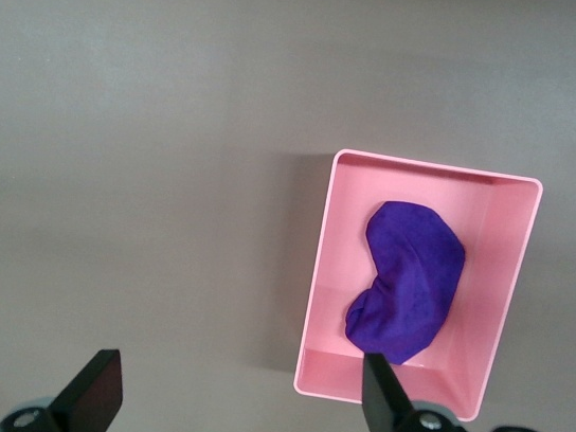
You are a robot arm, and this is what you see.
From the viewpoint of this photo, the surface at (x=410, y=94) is 21.6 in away.
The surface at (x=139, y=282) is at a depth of 24.3 in.
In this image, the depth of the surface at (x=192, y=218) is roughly 23.3 in.
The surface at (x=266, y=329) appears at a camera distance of 24.7 in.
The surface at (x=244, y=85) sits 21.7 in from the camera.
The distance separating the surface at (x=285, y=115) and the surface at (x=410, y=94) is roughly 6.6 in.
